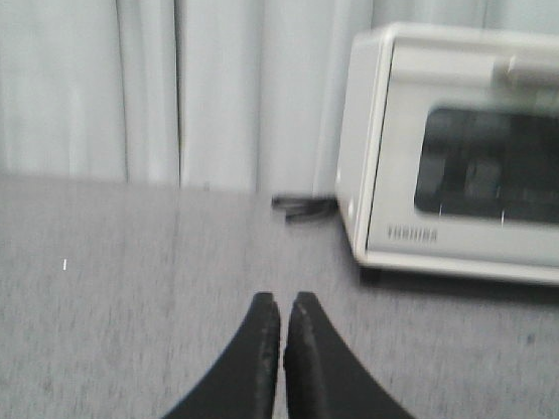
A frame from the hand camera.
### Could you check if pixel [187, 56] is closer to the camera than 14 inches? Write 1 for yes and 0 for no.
0

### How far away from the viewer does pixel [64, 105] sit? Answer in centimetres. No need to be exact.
It's 66 centimetres away.

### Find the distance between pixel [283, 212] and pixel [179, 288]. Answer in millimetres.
Roughly 232 millimetres in a straight line.

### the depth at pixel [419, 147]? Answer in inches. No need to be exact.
That's 15 inches.

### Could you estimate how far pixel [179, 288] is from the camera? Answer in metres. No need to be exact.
0.40 metres or so.

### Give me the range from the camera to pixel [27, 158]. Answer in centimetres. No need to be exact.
Depth: 68 centimetres.

